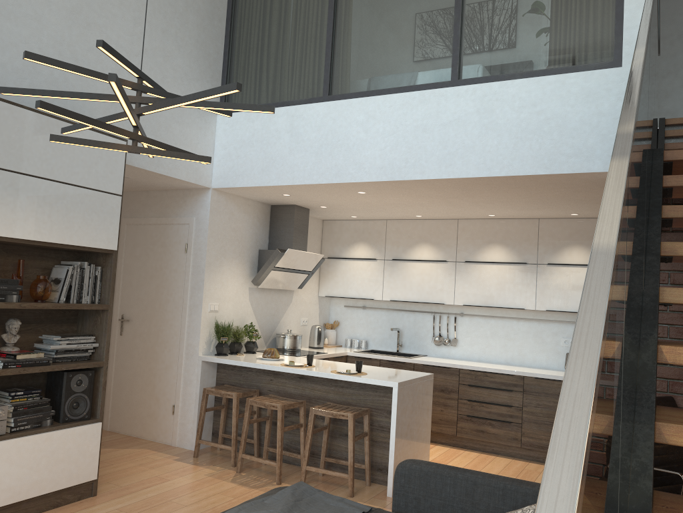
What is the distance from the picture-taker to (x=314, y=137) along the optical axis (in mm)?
5027

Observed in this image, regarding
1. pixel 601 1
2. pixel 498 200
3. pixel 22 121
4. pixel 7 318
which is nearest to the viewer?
pixel 22 121

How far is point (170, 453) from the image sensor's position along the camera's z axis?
5.20m

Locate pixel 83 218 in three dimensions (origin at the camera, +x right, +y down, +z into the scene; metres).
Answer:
(-1.71, -0.25, 3.91)

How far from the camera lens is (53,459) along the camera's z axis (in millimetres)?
3754

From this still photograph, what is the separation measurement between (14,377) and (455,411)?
160 inches

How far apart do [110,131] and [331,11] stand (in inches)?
133

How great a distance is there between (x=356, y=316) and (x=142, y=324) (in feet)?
8.72

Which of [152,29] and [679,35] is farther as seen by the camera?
[679,35]

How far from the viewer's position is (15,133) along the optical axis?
11.5 feet

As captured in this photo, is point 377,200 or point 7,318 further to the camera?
point 377,200

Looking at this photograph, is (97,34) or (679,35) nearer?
(97,34)

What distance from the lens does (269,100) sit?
5.35 m

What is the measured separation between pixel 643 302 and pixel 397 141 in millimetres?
3052

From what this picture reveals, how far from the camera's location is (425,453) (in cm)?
505

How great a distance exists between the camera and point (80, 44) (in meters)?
4.26

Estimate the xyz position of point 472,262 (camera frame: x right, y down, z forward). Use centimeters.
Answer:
(142, 7, 640)

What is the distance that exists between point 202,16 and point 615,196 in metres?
5.31

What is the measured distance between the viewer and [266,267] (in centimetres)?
595

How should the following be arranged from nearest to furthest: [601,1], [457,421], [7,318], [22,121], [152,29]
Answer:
[22,121]
[7,318]
[601,1]
[152,29]
[457,421]

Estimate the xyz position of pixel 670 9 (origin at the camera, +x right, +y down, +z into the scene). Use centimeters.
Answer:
(419, -315, 753)

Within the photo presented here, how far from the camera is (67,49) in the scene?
4.17m

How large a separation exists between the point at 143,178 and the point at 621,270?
16.1 feet
